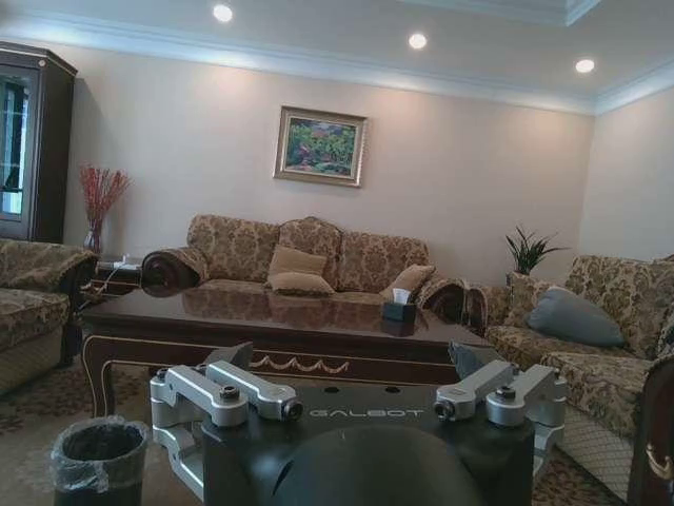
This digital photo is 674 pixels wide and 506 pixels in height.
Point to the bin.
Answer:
[98,461]

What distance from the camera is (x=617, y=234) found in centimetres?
348.9

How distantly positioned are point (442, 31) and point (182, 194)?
2.531m

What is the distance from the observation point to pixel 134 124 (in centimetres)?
360.2

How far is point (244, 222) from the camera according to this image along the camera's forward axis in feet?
11.371

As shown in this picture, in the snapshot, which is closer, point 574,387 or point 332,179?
point 574,387

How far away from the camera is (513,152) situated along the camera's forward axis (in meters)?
3.872

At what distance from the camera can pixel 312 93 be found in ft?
12.164

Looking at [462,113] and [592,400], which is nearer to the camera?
[592,400]

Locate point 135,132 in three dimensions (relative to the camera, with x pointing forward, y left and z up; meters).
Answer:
(3.606, 1.730, 1.087)

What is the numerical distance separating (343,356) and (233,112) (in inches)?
108.45

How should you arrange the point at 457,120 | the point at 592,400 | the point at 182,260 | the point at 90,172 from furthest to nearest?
the point at 457,120
the point at 90,172
the point at 182,260
the point at 592,400

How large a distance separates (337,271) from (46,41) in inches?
124.77

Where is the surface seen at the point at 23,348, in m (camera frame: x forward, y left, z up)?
(1.890, 1.427, -0.429)

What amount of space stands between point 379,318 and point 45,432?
1.492 metres

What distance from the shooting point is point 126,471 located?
1087 millimetres

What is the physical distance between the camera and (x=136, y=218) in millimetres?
3646

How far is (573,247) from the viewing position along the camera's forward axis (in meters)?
3.958
